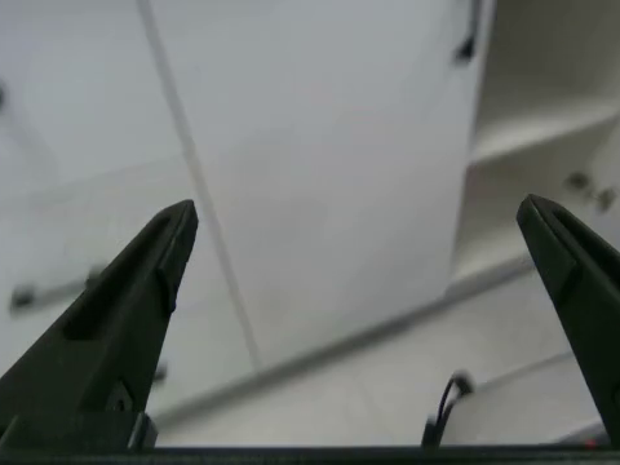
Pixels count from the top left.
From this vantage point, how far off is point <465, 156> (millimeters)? It's about 642 mm away.
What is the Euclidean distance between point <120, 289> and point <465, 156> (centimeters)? Best guess: 62.8 cm.
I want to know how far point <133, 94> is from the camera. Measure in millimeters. About 428 mm from the camera.
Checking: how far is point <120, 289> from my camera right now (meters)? About 0.097 m from the camera.
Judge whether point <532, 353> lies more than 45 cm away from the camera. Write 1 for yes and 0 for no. 1
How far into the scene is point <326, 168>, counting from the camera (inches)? Roughly 22.1 in from the viewpoint.
